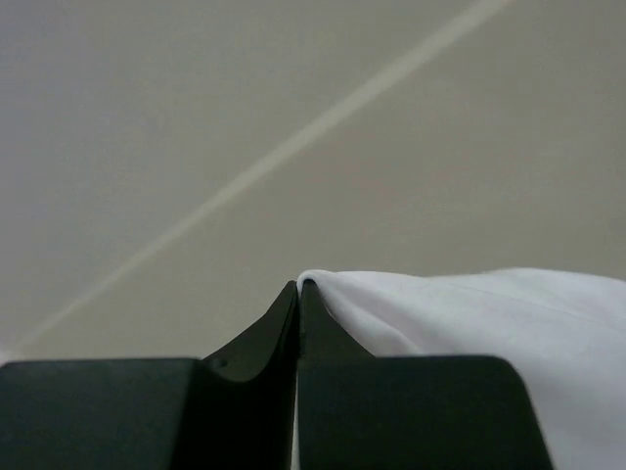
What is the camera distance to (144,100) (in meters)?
0.388

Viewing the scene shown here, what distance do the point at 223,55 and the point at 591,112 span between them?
1.137 ft

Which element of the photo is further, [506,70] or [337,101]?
[337,101]

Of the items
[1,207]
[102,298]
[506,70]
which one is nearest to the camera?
[506,70]

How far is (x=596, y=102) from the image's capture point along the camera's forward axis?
0.340 meters

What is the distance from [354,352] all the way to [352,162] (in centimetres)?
35.4

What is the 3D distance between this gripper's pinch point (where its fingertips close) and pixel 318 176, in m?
0.295

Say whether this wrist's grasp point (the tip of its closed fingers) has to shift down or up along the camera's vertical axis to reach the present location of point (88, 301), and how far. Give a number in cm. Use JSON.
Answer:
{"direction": "down", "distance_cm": 6.4}

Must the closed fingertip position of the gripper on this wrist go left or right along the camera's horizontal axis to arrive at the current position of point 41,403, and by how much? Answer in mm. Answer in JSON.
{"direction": "left", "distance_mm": 18}

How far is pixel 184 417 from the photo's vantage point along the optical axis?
3.1 cm

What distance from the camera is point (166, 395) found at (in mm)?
32

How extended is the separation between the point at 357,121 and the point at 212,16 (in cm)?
17.1

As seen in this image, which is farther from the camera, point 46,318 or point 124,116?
point 46,318

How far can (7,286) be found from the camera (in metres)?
0.494

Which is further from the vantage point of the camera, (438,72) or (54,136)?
(54,136)

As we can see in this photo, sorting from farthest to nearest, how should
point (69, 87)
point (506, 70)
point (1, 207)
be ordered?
point (1, 207), point (69, 87), point (506, 70)

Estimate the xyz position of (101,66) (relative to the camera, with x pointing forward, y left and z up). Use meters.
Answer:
(0.367, 0.206, 0.166)

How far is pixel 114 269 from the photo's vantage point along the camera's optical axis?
19.30 inches

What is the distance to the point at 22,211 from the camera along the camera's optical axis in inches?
17.34

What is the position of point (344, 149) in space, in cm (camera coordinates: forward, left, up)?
(41.7, -3.3, 9.6)

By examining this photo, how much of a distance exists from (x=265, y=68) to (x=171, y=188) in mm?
172

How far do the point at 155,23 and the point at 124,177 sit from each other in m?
0.165

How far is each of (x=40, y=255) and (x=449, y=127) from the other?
19.74 inches

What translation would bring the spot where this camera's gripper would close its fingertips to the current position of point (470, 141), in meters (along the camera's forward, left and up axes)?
(0.231, -0.160, 0.115)

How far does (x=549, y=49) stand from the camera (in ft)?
1.086

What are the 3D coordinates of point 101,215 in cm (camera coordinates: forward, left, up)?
(45.3, 25.3, 2.7)

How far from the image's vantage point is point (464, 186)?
38.7 centimetres
